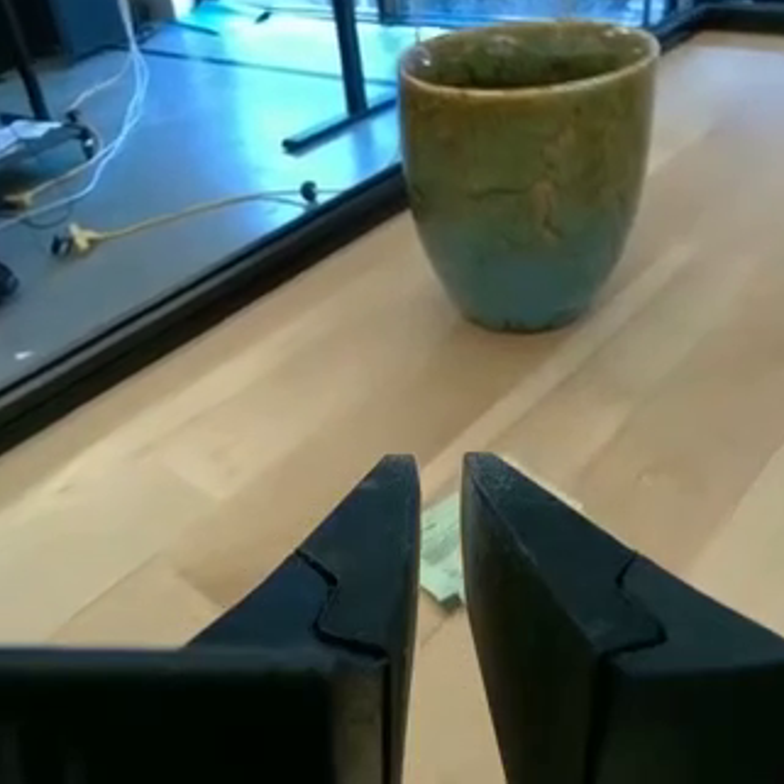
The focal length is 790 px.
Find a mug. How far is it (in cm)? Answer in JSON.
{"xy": [531, 169], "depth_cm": 28.6}
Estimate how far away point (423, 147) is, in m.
0.305
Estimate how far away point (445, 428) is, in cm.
30.7
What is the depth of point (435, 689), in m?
0.216
